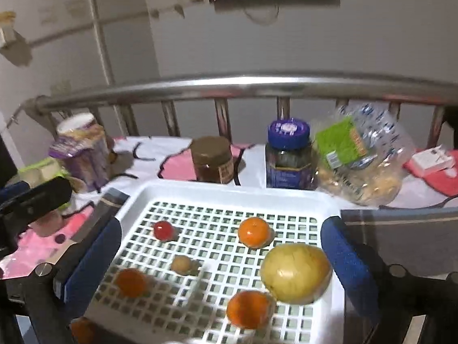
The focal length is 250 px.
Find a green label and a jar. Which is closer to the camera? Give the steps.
Green label: pixel (340, 145), depth ≈ 34.2 cm
Jar: pixel (212, 158), depth ≈ 41.6 cm
Comparison: 34.2 < 41.6
Closer to the camera: green label
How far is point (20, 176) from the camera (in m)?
0.35
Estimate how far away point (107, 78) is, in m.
1.27
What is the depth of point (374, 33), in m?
1.17
